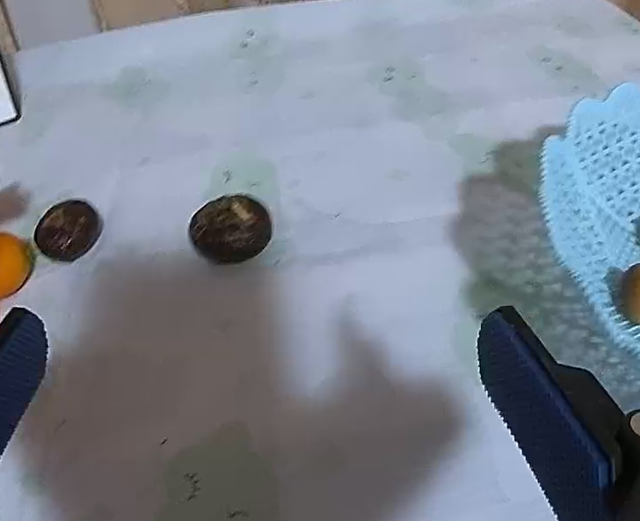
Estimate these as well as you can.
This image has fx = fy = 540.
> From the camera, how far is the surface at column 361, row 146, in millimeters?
328
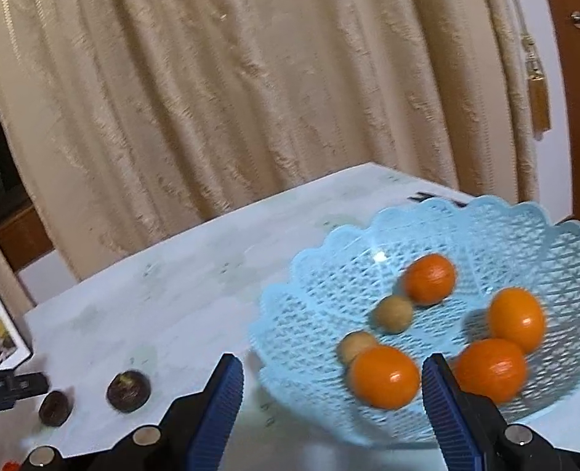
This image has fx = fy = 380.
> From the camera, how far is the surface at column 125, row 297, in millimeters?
476
